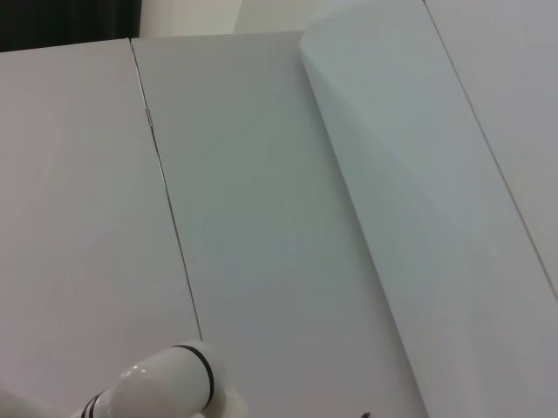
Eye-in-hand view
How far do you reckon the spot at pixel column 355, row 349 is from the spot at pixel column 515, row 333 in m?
About 0.342 m.
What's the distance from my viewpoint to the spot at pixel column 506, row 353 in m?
About 0.775 m.
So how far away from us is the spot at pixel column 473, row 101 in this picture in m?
About 0.767 m.
